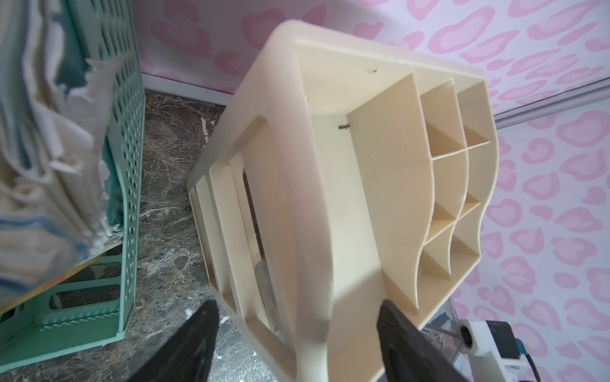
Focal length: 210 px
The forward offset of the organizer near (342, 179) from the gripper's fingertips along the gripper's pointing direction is 0.08 m.
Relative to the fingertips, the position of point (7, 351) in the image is lower.
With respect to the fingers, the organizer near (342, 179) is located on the right.
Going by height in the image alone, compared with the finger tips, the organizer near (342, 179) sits higher.
